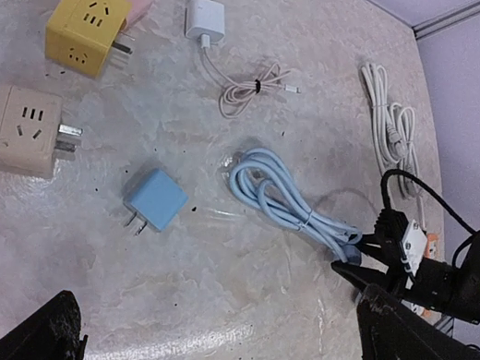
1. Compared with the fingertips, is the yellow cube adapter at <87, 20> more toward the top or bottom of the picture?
Top
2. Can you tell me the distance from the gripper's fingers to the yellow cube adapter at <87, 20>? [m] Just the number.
0.241
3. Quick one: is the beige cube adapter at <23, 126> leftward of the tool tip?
Yep
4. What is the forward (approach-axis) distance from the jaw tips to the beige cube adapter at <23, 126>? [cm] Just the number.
13.3
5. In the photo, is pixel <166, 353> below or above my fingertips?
Below
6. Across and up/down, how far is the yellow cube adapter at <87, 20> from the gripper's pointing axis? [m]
0.106 left, 0.075 up
